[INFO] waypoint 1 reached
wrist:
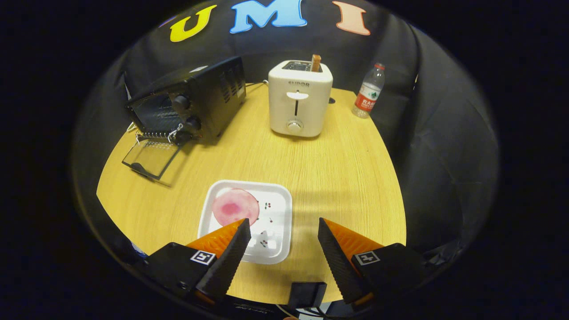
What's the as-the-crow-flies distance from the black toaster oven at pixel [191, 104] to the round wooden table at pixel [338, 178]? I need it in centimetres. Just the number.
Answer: 33.7
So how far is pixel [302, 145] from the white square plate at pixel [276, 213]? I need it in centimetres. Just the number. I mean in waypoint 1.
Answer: 18.5
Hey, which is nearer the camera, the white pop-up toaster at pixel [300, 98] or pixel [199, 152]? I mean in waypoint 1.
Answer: white pop-up toaster at pixel [300, 98]
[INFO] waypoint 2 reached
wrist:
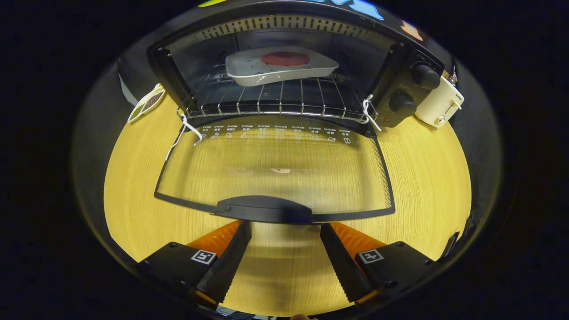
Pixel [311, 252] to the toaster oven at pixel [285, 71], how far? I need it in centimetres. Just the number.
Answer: 24.2
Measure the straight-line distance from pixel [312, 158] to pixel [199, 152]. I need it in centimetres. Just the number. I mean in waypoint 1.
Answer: 27.5
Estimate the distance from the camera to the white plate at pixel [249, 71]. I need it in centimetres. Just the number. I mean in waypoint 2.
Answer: 15.1
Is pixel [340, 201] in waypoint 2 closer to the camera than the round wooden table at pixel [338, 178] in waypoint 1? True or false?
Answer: true
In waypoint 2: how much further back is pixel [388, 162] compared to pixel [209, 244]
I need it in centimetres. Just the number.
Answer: 9.2
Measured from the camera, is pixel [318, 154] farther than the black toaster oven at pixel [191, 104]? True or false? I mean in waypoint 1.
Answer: true
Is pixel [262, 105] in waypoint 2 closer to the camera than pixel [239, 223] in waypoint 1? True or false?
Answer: false
